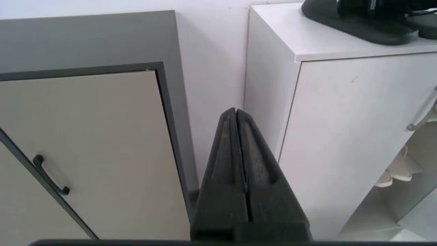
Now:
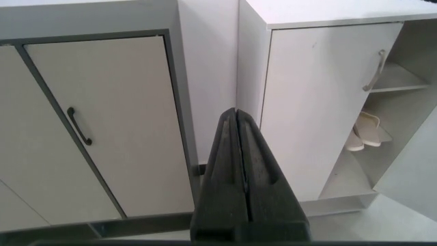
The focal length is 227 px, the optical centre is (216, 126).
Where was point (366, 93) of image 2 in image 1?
[410, 132]
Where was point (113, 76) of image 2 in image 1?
[90, 119]
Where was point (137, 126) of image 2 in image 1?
[125, 172]
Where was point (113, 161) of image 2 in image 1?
[98, 208]
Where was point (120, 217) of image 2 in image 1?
out of view
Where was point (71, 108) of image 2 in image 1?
[38, 156]
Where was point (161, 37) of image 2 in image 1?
[153, 72]
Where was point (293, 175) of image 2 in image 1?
[310, 215]
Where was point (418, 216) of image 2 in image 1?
out of view
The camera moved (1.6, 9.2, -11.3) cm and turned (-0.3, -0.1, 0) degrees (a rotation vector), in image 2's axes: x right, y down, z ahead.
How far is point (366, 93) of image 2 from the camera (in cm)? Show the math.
Same point in image 1: (410, 132)
Lens distortion: small
With the camera's turn undone = (410, 132) rotated by (0.3, 0.1, 0) degrees = (411, 131)
Parallax in x = 411 − 366 = 45 px
Pixels from centre = 411 − 216 = 195 px
Depth = (focal length × move right − pixels from centre × move ahead) / parallax = (227 × 1.6 − 195 × (-11.3)) / 45 = (363.2 − (-2203.5)) / 45 = 2566.7 / 45 = 57.0 cm
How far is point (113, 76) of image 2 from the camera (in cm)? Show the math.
Same point in image 1: (90, 119)
Lens distortion: small
With the camera's turn undone = (90, 119) rotated by (0.3, 0.1, 0) degrees = (90, 118)
Parallax in y = 118 − 76 = 42 px
Pixels from centre = 118 − 126 = -8 px
Depth = (focal length × move down − pixels from centre × move ahead) / parallax = (227 × 9.2 − (-8) × (-11.3)) / 42 = (2088.4 − 90.4) / 42 = 1998 / 42 = 47.6 cm
